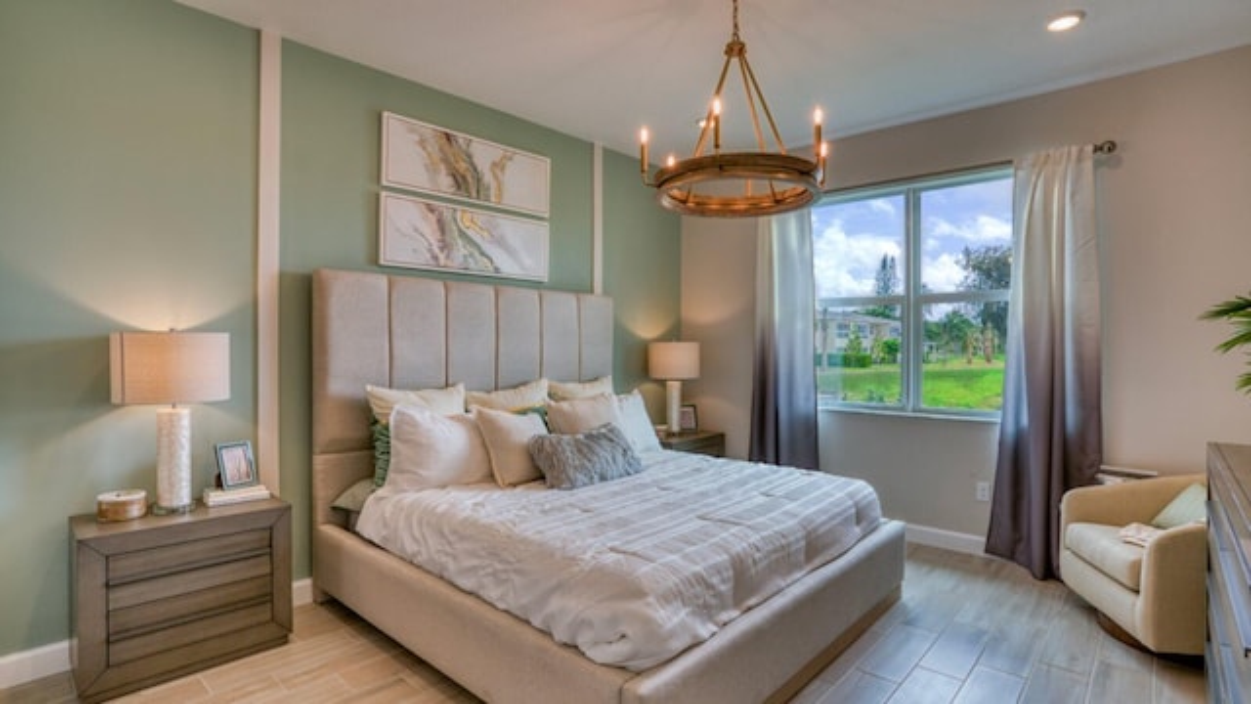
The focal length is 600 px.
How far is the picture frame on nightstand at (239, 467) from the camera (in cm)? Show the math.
Opposite edges: (236, 441), (236, 488)
Physical size: about 20.7 cm
Size in pixels = 488 - 441 = 47 px
Depth = focal length * physical size / size in pixels = 600 * 20.7 / 47 = 264.3 cm
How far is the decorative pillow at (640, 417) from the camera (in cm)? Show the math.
Opposite edges: (625, 393), (648, 453)
Physical size: about 38.8 cm
Size in pixels = sqrt((648 - 625)^2 + (453 - 393)^2) = 64 px
Depth = focal length * physical size / size in pixels = 600 * 38.8 / 64 = 363.8 cm
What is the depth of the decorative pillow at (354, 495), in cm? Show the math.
Opposite edges: (341, 510), (372, 479)
Physical size: about 21.1 cm
Size in pixels = sqrt((372 - 341)^2 + (510 - 479)^2) = 44 px
Depth = focal length * physical size / size in pixels = 600 * 21.1 / 44 = 287.7 cm
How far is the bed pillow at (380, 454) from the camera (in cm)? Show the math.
Opposite edges: (379, 421), (381, 486)
Physical size: about 30.8 cm
Size in pixels = sqrt((381 - 379)^2 + (486 - 421)^2) = 65 px
Depth = focal length * physical size / size in pixels = 600 * 30.8 / 65 = 284.3 cm
